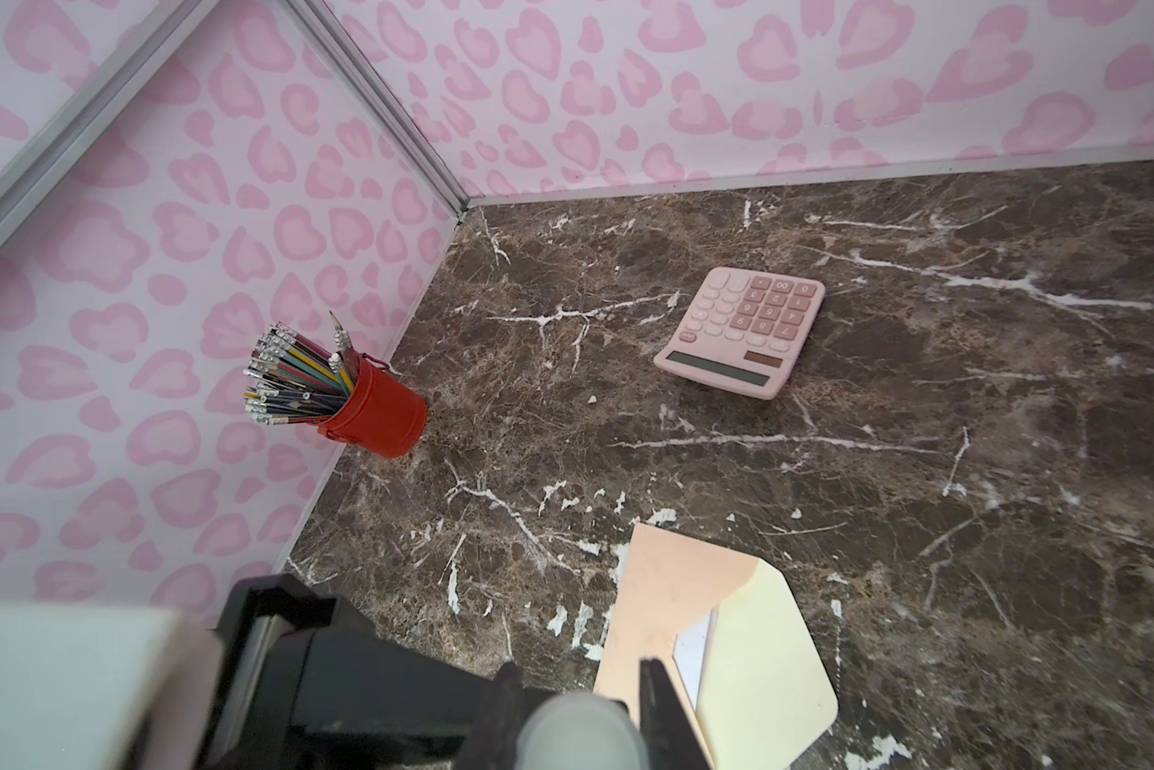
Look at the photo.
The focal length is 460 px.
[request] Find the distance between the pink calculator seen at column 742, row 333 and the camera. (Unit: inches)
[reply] 17.7
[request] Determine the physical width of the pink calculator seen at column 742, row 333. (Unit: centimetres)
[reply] 11.6
